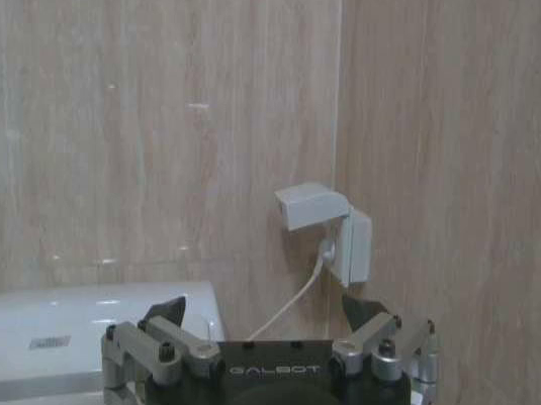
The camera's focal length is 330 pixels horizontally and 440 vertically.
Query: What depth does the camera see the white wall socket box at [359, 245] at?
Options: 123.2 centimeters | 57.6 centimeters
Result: 57.6 centimeters
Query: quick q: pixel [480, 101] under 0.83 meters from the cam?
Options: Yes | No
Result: Yes
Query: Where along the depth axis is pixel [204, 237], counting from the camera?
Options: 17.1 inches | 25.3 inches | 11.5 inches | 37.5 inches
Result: 25.3 inches
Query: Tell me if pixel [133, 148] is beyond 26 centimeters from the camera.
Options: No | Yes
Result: Yes
